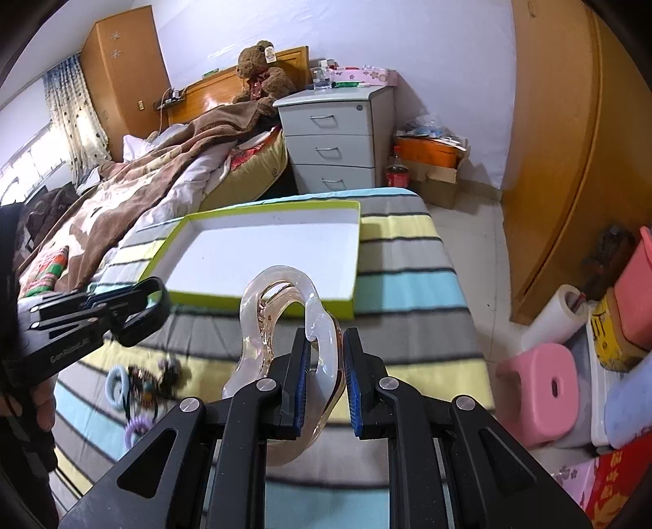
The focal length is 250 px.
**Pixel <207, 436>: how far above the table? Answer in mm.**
130 millimeters

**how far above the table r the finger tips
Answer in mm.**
81 millimeters

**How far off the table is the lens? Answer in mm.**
201 millimeters

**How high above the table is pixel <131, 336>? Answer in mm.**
84 millimeters

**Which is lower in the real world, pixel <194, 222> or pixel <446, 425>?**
pixel <194, 222>

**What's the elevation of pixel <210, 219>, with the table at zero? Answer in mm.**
18 millimeters

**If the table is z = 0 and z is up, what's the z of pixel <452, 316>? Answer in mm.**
0 millimeters

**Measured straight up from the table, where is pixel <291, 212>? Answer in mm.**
19 millimeters

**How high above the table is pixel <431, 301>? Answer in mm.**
0 millimeters

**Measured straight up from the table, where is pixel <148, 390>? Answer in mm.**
16 millimeters

